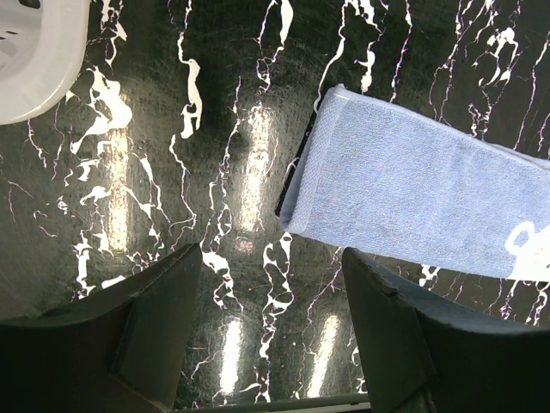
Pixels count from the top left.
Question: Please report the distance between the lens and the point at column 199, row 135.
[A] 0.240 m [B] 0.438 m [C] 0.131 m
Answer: [A]

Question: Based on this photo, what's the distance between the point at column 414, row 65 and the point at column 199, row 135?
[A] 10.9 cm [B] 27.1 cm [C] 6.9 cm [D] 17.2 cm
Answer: [D]

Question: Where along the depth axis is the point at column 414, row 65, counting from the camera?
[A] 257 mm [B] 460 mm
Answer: [A]

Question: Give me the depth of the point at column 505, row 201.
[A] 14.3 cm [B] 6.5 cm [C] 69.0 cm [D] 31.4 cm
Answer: [D]

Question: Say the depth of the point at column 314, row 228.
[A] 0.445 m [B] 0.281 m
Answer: [B]

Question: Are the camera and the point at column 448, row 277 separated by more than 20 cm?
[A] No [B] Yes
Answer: [B]

